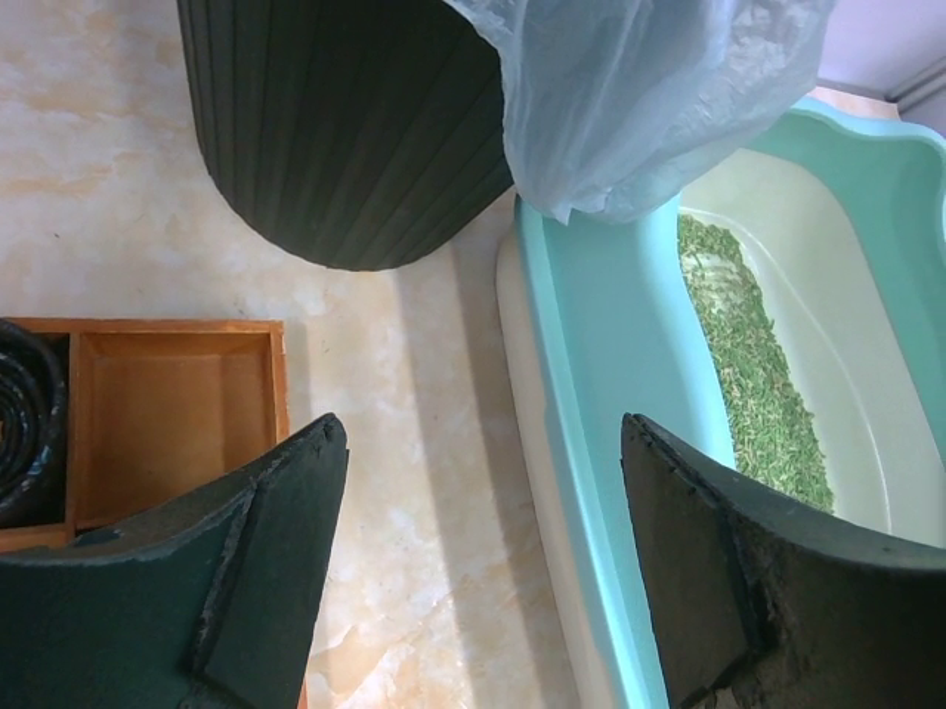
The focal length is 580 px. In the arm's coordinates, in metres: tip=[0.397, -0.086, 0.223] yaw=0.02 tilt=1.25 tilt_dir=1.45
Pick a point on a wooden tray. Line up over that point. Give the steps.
Wooden tray: at (179, 401)
Going straight down, the gripper lands at: (345, 502)
Gap right in the image ≈ -0.092 m
Gap up in the image ≈ 0.047 m
Image right, in the arm's axes = (cos(yaw), sin(yaw)) = (cos(0.02), sin(0.02)) = (1.000, 0.020)
Image up, in the arm's axes = (-sin(yaw), cos(yaw)) = (-0.020, 1.000)
Move = gap right * image right + gap up * image up = -0.092 * (1.000, 0.020) + 0.047 * (-0.020, 1.000) = (-0.093, 0.045) m
Target = tip + move = (0.397, -0.086) + (-0.093, 0.045) = (0.304, -0.041) m
Length of the move = sqrt((-0.093)^2 + 0.045^2) = 0.103 m
Lined up to begin with (within 0.02 m)? 0.103 >= 0.02, so no
